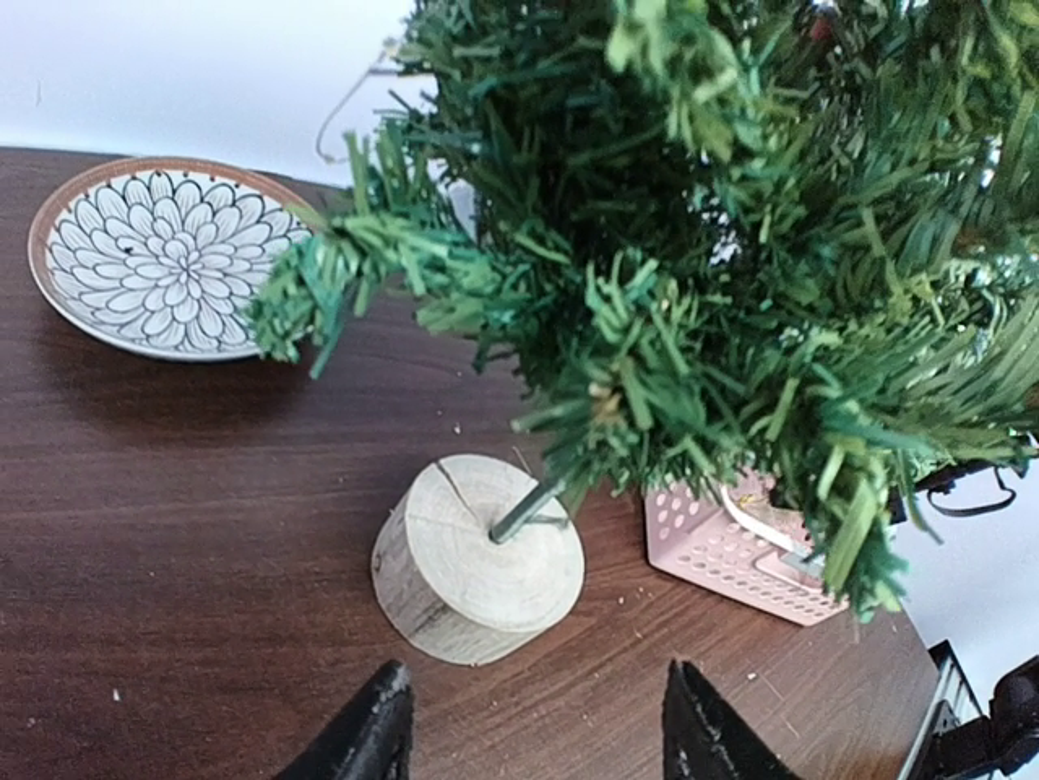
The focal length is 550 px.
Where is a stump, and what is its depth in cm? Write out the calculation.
Pixel: (479, 561)
Edges: (402, 499), (548, 628)
Span in the image = sqrt((548 - 402)^2 + (628 - 499)^2) = 195 px
Real span ≈ 8.6 cm
Depth = focal length * real span / span in the image = 550 * 8.6 / 195 = 24.3 cm
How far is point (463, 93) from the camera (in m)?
0.100
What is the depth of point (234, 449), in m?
0.252
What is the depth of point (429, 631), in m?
0.227
